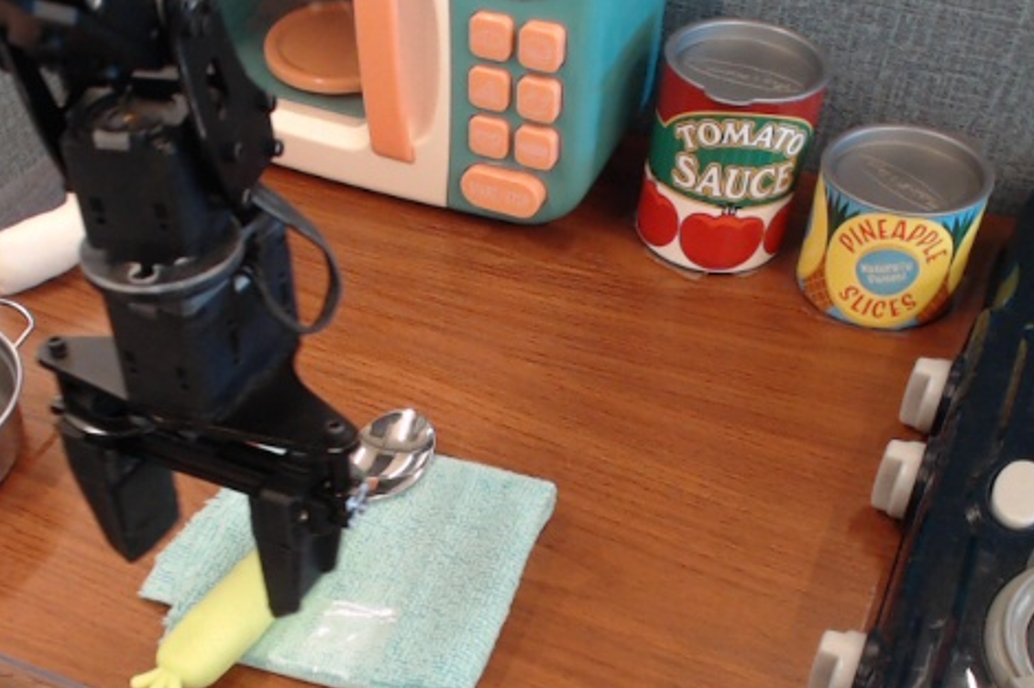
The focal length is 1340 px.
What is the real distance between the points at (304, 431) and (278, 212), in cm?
5.9
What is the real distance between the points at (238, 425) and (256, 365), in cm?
2.1
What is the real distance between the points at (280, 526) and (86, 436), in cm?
6.5
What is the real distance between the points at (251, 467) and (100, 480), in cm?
5.1
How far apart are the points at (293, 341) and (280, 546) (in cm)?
5.9
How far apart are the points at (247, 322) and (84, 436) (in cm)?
6.2
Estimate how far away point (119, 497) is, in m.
0.391
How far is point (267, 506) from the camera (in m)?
0.354
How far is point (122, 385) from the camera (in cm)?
36.3
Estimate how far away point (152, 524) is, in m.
0.410
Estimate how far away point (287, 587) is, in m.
0.374
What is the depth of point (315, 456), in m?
0.355
